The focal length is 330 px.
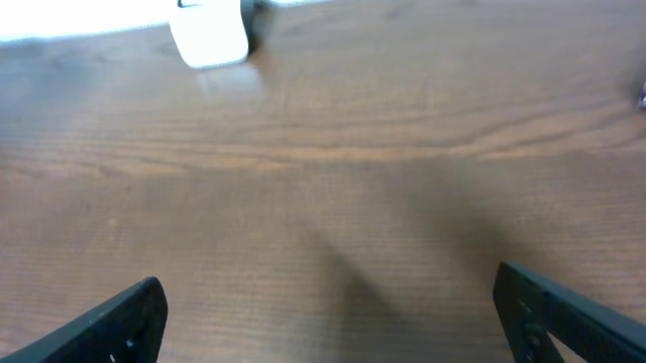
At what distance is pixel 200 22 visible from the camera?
1.261 ft

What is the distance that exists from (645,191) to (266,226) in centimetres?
25.4

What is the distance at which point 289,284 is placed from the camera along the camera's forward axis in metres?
0.211

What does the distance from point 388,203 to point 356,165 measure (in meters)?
0.045

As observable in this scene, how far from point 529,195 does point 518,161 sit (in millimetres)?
31

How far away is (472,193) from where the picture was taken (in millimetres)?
232

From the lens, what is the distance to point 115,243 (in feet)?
0.843

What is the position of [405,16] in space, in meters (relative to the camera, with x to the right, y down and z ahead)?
(0.110, -0.211, 0.419)

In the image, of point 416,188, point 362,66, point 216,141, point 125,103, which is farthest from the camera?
point 125,103

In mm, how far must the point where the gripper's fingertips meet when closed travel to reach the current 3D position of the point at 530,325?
54

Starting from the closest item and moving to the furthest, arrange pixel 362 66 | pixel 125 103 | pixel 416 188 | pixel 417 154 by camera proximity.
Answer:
pixel 416 188 < pixel 417 154 < pixel 362 66 < pixel 125 103

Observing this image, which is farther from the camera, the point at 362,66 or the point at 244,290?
the point at 362,66

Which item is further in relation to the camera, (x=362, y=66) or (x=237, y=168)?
(x=362, y=66)

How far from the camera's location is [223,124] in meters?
0.334

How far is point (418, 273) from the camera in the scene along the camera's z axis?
20.1 centimetres

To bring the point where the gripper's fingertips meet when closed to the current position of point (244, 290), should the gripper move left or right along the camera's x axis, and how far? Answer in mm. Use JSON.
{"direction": "left", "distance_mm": 49}

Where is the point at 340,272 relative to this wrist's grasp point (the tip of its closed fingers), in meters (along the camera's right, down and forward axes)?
(0.013, 0.025, 0.115)

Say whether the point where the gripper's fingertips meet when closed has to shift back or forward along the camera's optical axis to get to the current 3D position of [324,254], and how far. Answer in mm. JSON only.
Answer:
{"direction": "forward", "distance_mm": 126}

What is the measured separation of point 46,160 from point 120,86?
0.134 metres

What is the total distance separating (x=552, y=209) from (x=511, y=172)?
0.037m

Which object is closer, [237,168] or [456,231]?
[456,231]

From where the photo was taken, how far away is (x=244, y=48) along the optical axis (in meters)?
0.405

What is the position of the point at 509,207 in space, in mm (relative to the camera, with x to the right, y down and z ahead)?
(128, 18, 220)

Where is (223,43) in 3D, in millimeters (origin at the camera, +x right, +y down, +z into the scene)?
(-119, -168, 402)

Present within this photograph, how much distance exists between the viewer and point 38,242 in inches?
10.69

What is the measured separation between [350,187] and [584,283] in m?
0.154

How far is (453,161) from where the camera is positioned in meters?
0.253
